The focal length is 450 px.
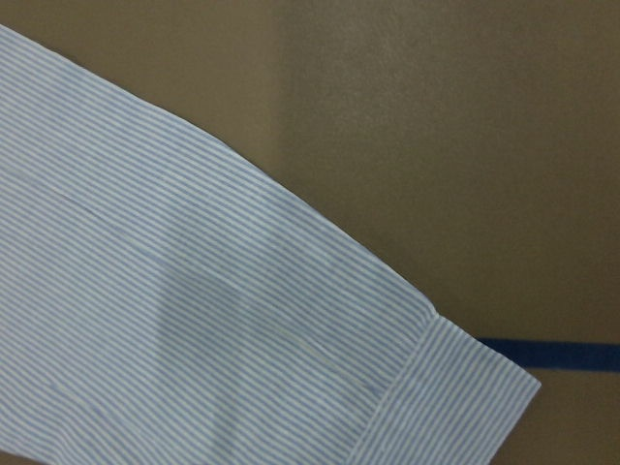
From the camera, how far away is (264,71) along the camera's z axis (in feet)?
0.575

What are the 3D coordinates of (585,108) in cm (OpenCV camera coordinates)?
(9.9, -4.4, 16.0)

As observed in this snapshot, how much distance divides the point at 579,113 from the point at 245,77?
0.125m

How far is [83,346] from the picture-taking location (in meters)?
0.177

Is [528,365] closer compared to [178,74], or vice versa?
[528,365]

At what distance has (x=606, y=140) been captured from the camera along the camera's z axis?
0.159 m

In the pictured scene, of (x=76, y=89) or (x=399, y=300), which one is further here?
(x=76, y=89)

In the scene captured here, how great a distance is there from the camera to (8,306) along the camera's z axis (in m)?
0.182

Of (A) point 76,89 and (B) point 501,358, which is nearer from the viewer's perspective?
(B) point 501,358

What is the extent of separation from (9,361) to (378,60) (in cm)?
18.9

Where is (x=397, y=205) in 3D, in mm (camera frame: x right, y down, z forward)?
(32, -9, 166)

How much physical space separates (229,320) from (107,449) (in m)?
0.068

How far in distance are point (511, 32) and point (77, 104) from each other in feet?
0.566

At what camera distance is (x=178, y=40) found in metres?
0.180

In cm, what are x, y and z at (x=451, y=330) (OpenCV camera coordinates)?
(5.0, 3.5, 15.8)

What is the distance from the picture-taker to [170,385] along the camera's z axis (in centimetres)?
17.0

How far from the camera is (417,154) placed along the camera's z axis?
0.166m

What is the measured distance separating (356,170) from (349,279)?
0.134 ft

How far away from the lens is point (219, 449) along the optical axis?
0.163m

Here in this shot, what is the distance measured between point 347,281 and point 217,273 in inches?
1.94

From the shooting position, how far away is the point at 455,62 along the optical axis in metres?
0.167
